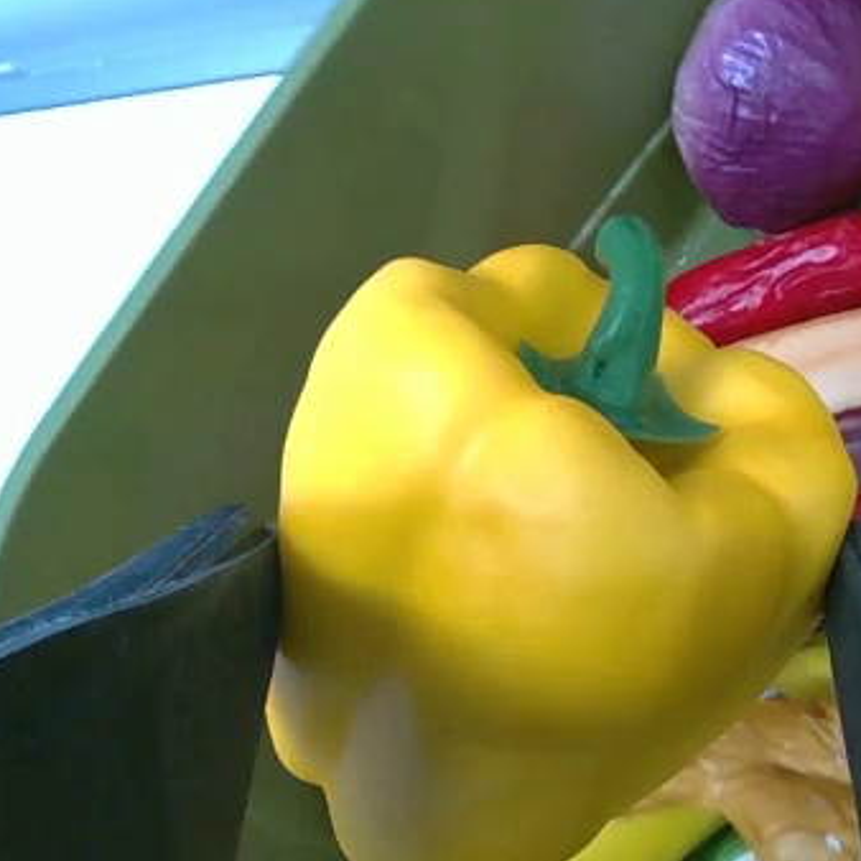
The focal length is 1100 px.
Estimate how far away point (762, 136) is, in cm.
27.1
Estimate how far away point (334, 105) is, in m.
0.235
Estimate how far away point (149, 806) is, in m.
0.100
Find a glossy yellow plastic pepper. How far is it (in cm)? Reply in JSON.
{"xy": [495, 671], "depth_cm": 11.2}
